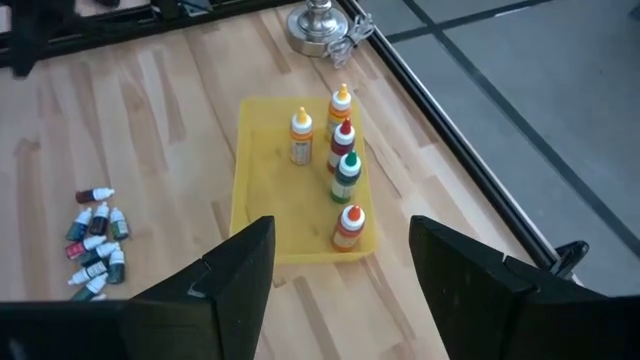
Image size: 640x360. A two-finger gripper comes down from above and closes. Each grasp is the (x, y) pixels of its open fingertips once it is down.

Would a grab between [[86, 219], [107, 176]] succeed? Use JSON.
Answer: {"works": false, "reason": "blocked"}

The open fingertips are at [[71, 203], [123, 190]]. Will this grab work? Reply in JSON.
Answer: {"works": true}

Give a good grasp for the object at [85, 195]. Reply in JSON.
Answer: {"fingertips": [[97, 208], [98, 186]]}

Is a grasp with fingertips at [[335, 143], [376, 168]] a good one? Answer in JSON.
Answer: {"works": false, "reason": "slips"}

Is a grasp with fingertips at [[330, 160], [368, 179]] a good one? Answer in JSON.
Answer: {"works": true}

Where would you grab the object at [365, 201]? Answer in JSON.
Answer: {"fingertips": [[327, 159], [370, 183]]}

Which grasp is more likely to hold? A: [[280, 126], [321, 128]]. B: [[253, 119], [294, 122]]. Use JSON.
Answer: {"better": "A", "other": "finger_hits_object"}

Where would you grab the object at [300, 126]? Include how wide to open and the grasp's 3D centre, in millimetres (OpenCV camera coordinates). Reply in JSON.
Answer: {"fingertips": [[282, 121], [320, 136]], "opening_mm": 60, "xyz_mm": [-23, -68, 463]}

